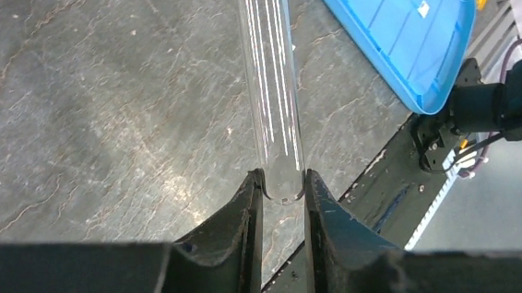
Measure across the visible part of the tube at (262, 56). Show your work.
Actual span ~ 1.8 cm
Edge pixels: (243, 58), (292, 53)
Span in pixels = sqrt((292 - 243)**2 + (58 - 53)**2) = 49 px
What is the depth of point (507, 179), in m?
0.618
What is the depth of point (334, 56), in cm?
35.9
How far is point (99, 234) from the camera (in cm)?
22.2
